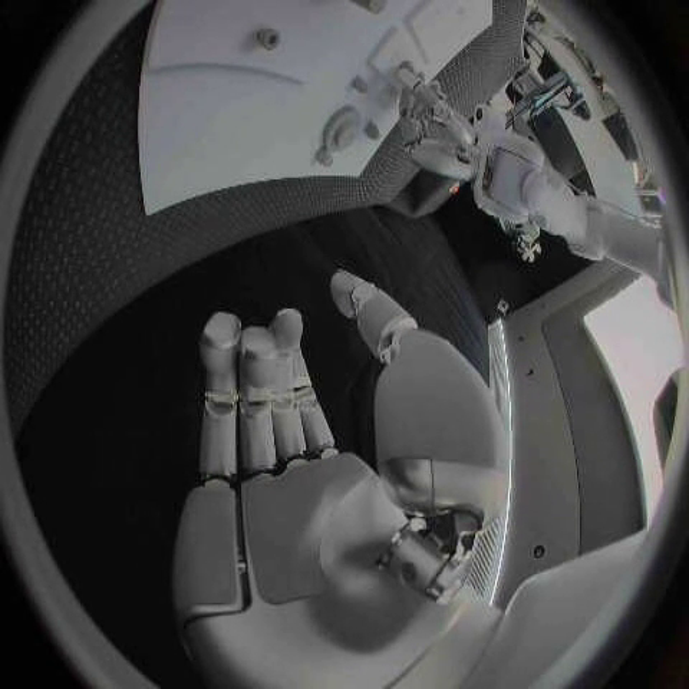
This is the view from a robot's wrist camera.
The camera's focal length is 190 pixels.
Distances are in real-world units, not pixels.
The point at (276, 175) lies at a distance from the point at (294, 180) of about 4cm.
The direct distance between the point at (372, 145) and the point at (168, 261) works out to 37cm.
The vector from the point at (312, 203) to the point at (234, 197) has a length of 19cm.
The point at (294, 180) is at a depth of 25cm.
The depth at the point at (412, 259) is 148cm.
